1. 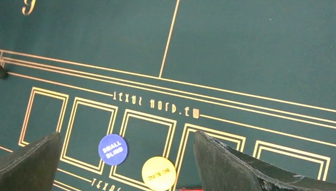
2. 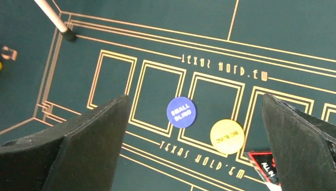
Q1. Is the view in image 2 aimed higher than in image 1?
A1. no

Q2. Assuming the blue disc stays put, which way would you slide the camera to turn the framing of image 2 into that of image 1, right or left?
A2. right

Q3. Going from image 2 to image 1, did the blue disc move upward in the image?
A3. no

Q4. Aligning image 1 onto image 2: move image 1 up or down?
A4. up

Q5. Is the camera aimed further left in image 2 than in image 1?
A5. yes

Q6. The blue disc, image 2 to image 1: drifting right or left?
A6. left

